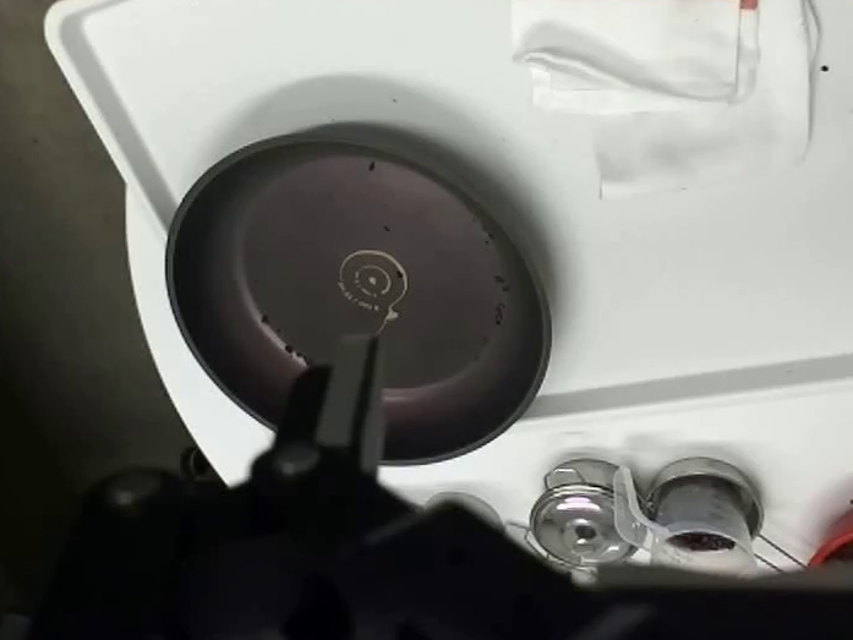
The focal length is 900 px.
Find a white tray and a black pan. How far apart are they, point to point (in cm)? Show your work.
White tray: pixel (739, 286), depth ~ 68.3 cm
Black pan: pixel (332, 244), depth ~ 73.5 cm
Gap across the image ~ 31.9 cm
Depth gap = 73.5 - 68.3 = 5.2 cm
Straight-line distance = sqrt(gap across the image**2 + depth gap**2) = sqrt(31.9**2 + 5.2**2) = 32.3 cm
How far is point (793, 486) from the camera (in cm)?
77.8
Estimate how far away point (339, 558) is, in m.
0.098
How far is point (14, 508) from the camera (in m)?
2.256
